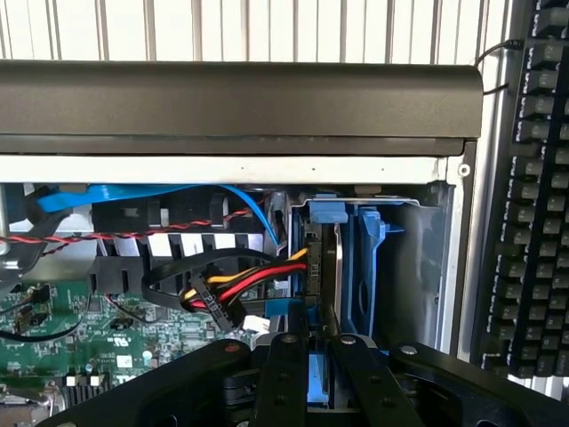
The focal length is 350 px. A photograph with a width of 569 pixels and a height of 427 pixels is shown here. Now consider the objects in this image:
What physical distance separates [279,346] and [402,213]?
12.2cm

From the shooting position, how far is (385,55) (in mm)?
301

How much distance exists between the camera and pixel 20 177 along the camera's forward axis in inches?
5.49

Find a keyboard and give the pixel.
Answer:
(533, 221)

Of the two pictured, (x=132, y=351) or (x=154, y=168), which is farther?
(x=132, y=351)

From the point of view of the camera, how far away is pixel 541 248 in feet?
0.957

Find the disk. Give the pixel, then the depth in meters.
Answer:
(336, 267), 0.170 meters

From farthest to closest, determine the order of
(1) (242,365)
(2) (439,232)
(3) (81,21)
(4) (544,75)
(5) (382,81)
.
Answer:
(3) (81,21)
(4) (544,75)
(2) (439,232)
(5) (382,81)
(1) (242,365)

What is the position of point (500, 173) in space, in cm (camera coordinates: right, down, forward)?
(18.9, -3.9, 30.4)

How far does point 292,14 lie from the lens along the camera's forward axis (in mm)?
295

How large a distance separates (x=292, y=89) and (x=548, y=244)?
0.910ft

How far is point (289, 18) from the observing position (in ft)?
0.968

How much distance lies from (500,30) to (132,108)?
0.316 metres

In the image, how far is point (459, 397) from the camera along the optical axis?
88 millimetres

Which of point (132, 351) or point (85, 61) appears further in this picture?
point (132, 351)

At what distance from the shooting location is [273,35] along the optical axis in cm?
29.7

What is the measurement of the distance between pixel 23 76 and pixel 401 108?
149 mm

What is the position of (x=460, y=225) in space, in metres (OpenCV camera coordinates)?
(0.075, 0.003, 0.148)

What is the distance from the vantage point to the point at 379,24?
0.973 feet
